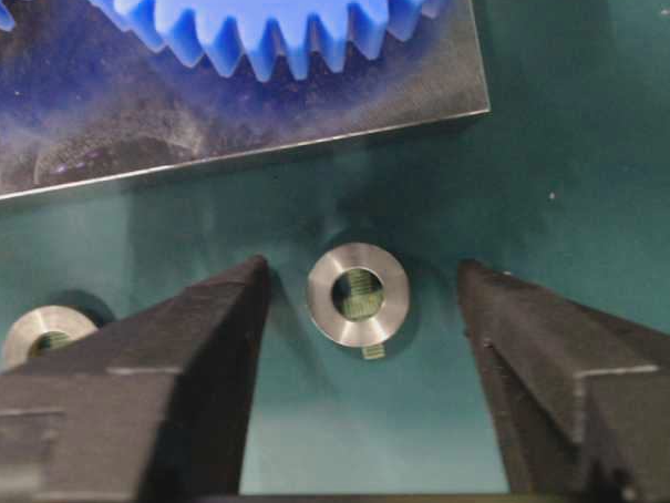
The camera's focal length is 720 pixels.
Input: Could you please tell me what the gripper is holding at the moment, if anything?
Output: Nothing
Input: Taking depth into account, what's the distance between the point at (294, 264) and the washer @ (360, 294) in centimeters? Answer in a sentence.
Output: The vector from the point at (294, 264) to the washer @ (360, 294) has a length of 1.7 centimetres.
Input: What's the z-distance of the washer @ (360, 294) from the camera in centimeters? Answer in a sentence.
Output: Looking through the camera, the washer @ (360, 294) is about 16.9 centimetres away.
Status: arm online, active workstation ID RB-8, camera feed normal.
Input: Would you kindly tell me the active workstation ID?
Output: RB-8
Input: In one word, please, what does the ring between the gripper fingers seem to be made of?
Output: Metal
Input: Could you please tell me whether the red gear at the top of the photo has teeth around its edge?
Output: Yes, but the gear is blue
